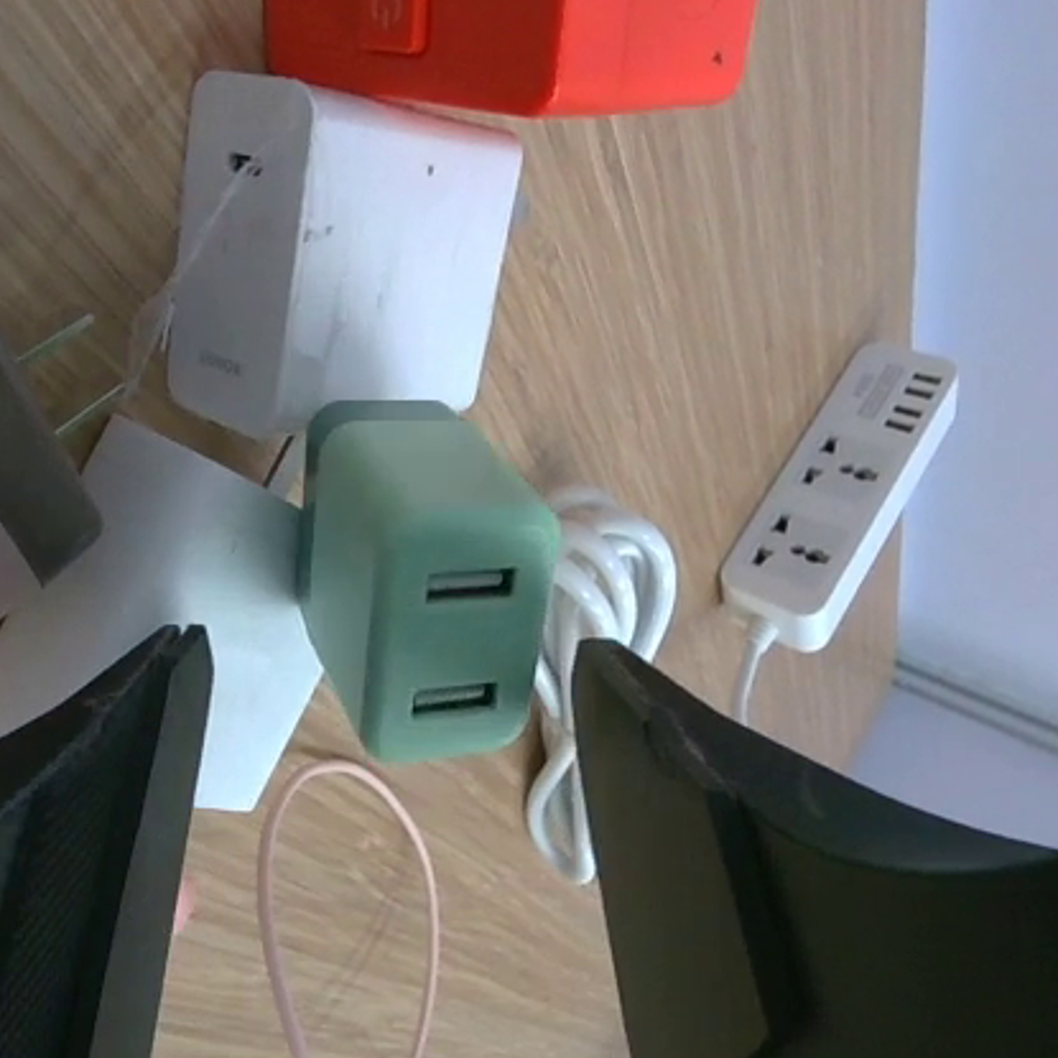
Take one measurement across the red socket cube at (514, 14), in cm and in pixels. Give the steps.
Real span ≈ 8.0 cm
Edge pixels: (263, 14), (753, 14)
Apparent span = 753 − 263 = 490 px
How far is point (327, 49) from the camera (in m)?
0.15
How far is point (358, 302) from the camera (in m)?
0.16
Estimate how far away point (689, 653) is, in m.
0.46
